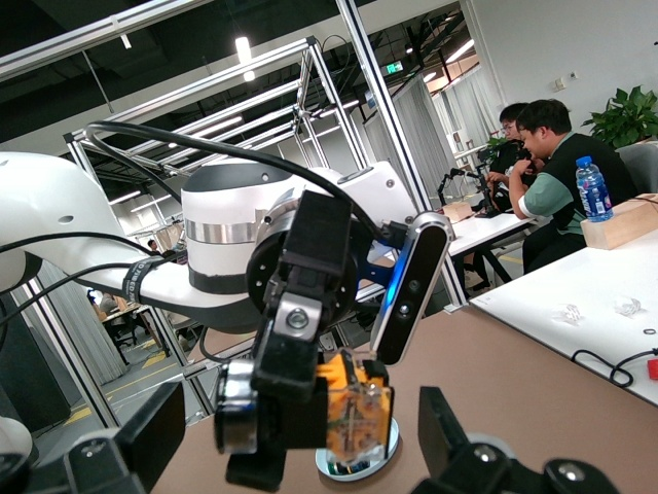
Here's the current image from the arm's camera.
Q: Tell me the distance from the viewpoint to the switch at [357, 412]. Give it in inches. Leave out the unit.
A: 7.7
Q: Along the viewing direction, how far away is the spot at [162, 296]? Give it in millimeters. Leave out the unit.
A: 394
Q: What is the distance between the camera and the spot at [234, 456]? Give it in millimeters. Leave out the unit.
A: 196
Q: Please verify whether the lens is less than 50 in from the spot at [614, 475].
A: Yes
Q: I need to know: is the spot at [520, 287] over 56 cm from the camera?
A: Yes
